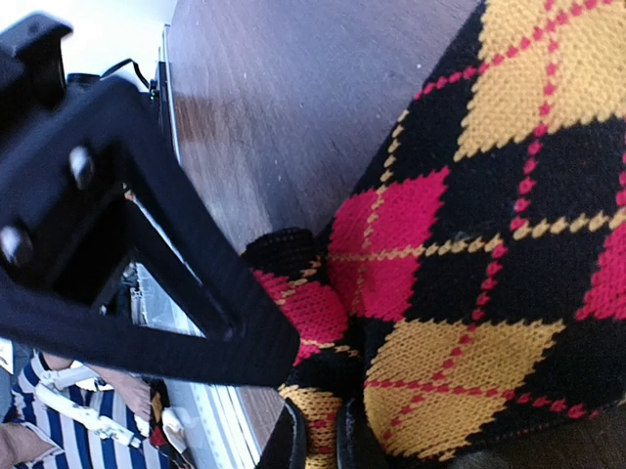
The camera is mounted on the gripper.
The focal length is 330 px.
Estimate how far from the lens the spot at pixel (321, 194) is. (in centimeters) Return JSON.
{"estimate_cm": 10.6}
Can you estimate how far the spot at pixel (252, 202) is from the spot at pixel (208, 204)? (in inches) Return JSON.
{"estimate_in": 2.8}
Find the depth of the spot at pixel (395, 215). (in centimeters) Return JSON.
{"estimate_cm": 7.3}
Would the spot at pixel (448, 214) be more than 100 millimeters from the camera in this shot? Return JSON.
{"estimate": false}
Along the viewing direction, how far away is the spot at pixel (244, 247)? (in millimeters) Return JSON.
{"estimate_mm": 161}
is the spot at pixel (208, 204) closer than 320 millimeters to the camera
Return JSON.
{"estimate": true}
